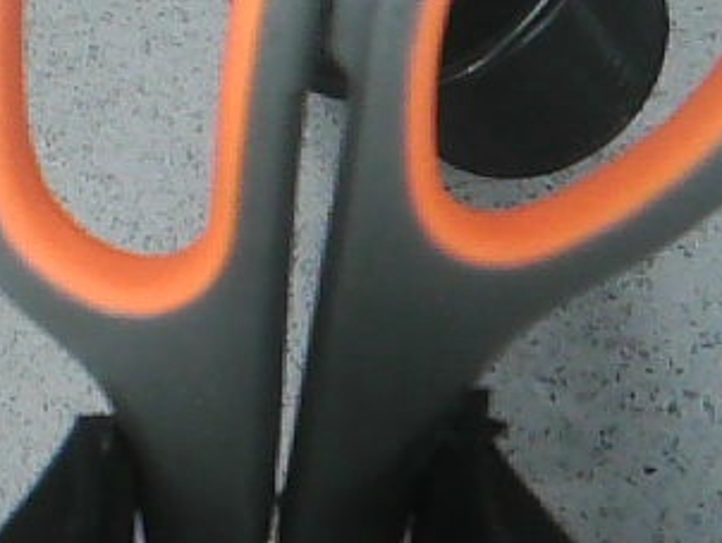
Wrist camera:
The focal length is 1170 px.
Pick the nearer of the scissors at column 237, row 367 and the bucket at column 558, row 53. The scissors
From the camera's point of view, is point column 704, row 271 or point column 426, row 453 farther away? Point column 704, row 271
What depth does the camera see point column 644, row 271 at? Around 31.6 cm
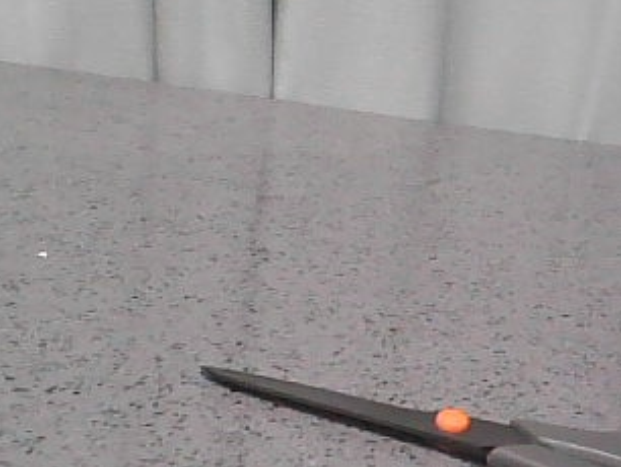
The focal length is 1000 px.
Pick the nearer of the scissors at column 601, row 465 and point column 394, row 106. The scissors at column 601, row 465
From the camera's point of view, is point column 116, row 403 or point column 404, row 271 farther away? Point column 404, row 271
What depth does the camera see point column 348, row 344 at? Around 35.0 cm
